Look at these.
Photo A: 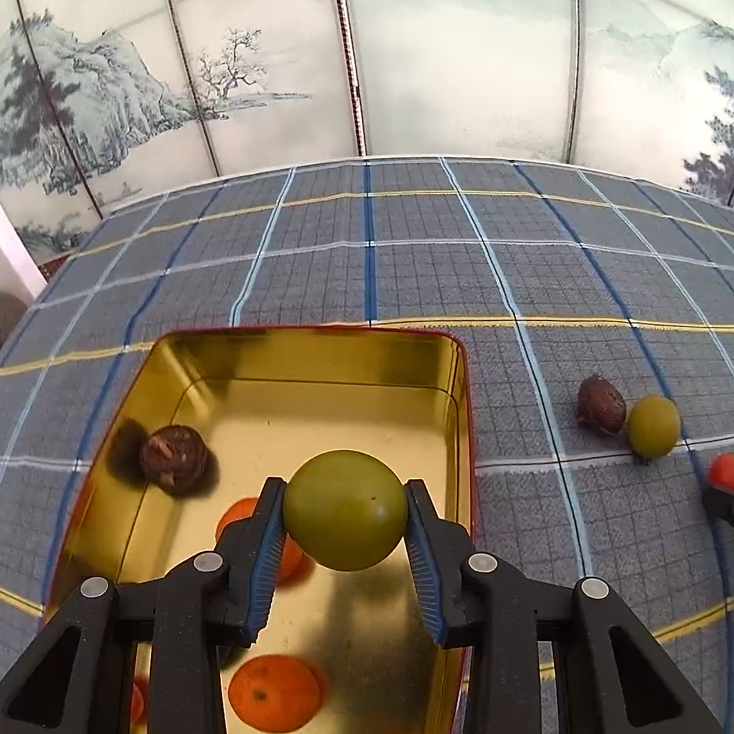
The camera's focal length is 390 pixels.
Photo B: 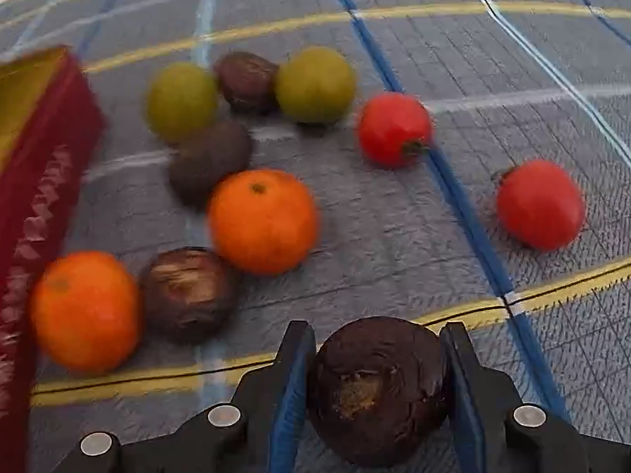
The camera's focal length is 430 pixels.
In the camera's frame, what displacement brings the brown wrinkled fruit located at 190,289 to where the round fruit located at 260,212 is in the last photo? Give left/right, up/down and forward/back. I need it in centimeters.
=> right 2.1, up 2.4 and forward 1.0
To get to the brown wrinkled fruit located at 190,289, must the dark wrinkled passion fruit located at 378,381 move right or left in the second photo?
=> left
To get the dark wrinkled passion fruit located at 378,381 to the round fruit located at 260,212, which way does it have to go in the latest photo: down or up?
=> up
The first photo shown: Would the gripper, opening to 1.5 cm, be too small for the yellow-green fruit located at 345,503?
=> Yes.
